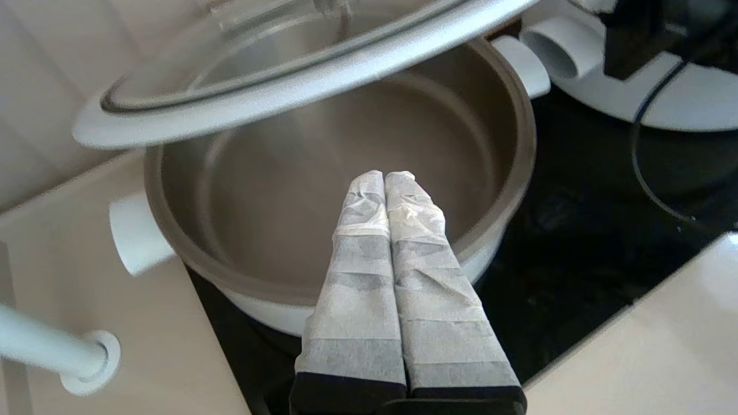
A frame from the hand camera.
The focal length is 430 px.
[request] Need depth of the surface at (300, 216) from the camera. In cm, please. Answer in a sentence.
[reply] The surface at (300, 216) has a depth from the camera of 44.3 centimetres.
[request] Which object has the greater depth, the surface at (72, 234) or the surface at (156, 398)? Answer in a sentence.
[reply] Depth comparison of the surface at (72, 234) and the surface at (156, 398): the farther is the surface at (72, 234).
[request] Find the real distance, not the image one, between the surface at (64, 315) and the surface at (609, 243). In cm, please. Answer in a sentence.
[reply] Between the surface at (64, 315) and the surface at (609, 243), the distance is 52.8 centimetres.
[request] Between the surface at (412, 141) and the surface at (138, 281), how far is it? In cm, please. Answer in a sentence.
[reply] The surface at (138, 281) and the surface at (412, 141) are 31.6 centimetres apart.
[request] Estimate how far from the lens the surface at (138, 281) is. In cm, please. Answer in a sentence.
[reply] The surface at (138, 281) lies at roughly 41.8 centimetres from the camera.
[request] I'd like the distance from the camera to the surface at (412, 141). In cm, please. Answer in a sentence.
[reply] The surface at (412, 141) lies at roughly 46.9 centimetres from the camera.
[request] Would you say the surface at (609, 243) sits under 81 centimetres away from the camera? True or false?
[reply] True.
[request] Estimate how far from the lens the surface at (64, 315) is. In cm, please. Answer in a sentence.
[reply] The z-distance from the camera to the surface at (64, 315) is 40.5 centimetres.
